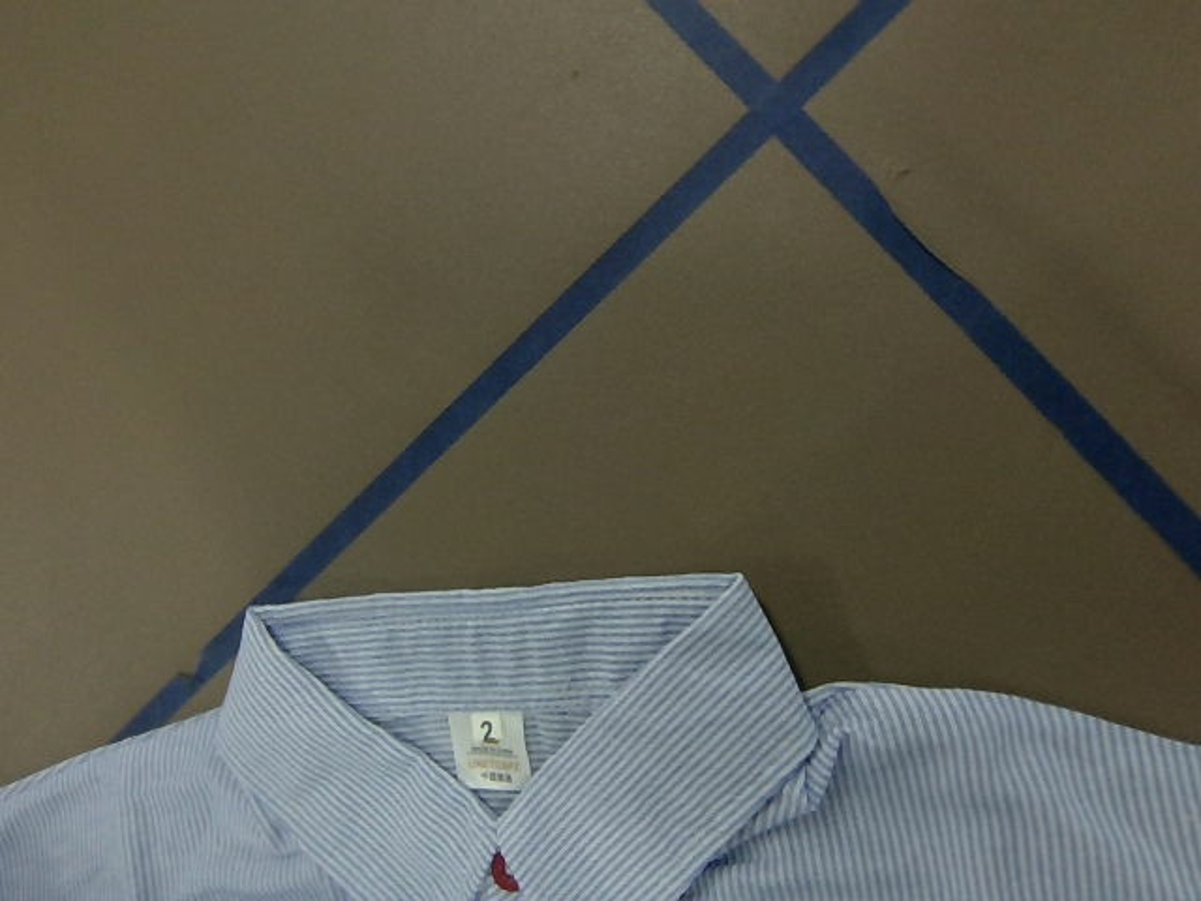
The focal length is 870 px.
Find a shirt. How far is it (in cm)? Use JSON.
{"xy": [695, 778], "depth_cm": 24.0}
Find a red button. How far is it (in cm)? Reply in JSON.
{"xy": [501, 873], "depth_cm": 25.4}
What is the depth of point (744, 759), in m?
0.235
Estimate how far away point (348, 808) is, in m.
0.272
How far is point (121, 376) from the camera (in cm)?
30.7
